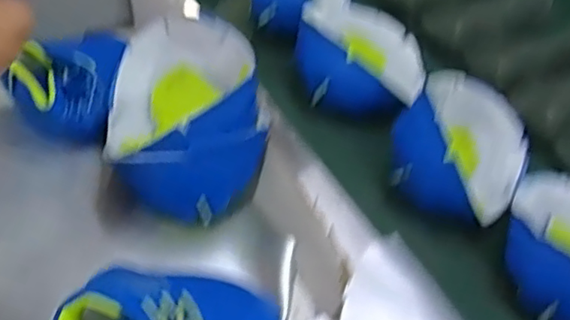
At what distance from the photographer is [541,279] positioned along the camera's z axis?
24.21 inches

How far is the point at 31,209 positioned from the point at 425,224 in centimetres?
43.4

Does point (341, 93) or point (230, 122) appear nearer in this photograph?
point (230, 122)

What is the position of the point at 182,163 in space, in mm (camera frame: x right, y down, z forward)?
(-101, 3, 586)

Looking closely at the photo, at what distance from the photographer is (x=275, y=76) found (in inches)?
33.77

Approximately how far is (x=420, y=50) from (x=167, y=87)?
0.406 meters

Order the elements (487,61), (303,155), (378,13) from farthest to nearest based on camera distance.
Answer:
1. (378,13)
2. (487,61)
3. (303,155)

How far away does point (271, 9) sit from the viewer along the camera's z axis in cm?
85.7

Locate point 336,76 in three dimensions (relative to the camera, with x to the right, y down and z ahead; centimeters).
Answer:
(6.6, -10.8, 77.5)

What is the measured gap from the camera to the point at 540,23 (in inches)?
35.16

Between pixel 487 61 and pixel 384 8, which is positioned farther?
pixel 384 8

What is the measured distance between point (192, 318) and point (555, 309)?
0.368 m

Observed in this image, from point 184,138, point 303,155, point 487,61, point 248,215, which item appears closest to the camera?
point 184,138

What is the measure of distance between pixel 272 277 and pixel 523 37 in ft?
1.755

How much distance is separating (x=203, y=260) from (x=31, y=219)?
0.179 m

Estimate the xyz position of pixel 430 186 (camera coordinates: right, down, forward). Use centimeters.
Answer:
(16.3, 3.0, 67.4)

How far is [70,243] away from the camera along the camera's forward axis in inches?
23.97

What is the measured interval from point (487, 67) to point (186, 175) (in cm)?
48.2

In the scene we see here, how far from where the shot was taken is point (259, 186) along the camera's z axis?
2.130 feet

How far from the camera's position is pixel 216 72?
0.648m

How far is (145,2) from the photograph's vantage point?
2.631 feet

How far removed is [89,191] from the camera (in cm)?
65.0

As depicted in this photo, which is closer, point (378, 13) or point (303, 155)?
point (303, 155)
